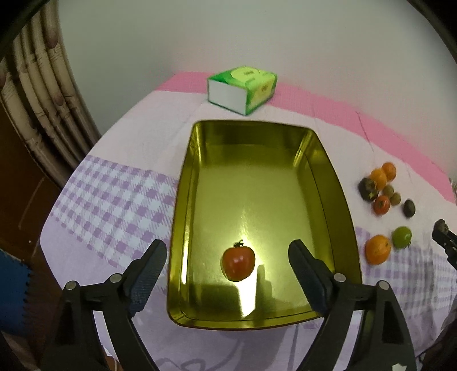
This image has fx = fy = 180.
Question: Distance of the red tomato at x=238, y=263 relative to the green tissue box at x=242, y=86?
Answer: approximately 28.0 cm

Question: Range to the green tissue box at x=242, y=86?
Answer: approximately 26.8 cm

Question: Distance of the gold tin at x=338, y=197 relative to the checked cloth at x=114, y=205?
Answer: approximately 28.2 cm

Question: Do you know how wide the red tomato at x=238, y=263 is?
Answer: approximately 3.4 cm

